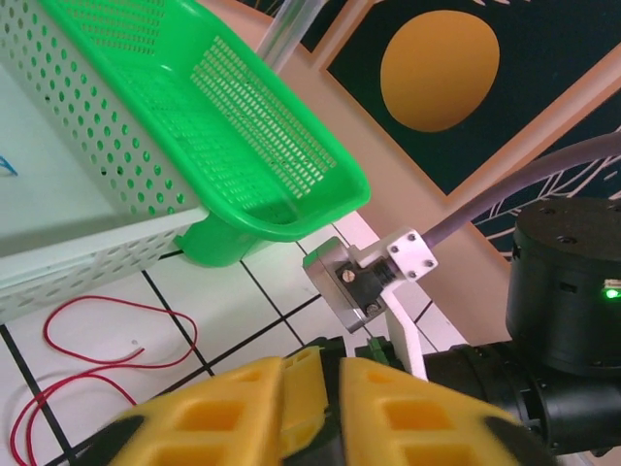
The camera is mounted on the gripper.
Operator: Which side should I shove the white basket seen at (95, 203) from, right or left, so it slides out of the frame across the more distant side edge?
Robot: left
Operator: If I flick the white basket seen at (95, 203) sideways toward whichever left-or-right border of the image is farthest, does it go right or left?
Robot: right
